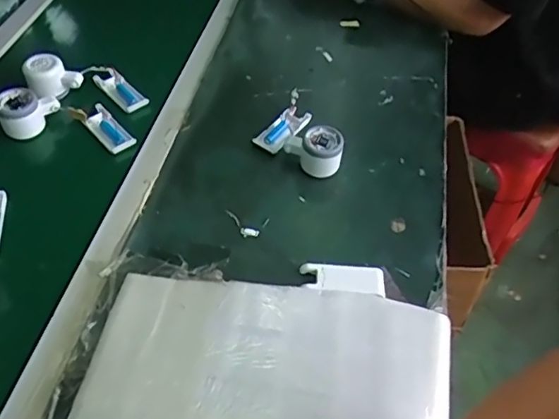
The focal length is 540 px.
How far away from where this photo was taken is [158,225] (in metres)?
0.71

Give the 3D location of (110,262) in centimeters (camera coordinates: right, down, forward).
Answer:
(-20.5, 6.4, 65.9)

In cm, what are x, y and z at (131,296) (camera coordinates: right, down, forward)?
(-17.2, 10.1, 63.2)

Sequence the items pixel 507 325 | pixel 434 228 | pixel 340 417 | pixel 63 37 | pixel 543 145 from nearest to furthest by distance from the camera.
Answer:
1. pixel 340 417
2. pixel 434 228
3. pixel 543 145
4. pixel 507 325
5. pixel 63 37

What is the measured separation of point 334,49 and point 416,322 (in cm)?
53.3

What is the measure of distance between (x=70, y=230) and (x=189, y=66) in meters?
0.36

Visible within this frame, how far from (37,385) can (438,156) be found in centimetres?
59.6

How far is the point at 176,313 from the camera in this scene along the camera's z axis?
62.2 cm

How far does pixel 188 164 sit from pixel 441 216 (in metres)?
0.36

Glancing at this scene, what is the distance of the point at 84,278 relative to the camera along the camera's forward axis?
0.64 metres

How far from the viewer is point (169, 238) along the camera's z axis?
2.286ft

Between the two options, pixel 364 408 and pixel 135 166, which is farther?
pixel 135 166

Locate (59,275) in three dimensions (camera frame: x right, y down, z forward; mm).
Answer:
(-270, 81, 667)

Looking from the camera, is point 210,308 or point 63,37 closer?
point 210,308

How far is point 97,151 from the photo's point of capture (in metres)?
0.79

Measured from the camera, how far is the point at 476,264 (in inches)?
36.21

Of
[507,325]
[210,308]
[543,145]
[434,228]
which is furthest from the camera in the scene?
[507,325]

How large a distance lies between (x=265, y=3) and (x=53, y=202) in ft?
1.74

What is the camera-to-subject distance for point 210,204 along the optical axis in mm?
736

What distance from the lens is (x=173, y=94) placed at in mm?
871

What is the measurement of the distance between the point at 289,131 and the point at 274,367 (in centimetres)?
35.7

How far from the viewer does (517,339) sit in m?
1.47

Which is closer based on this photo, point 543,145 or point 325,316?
point 325,316
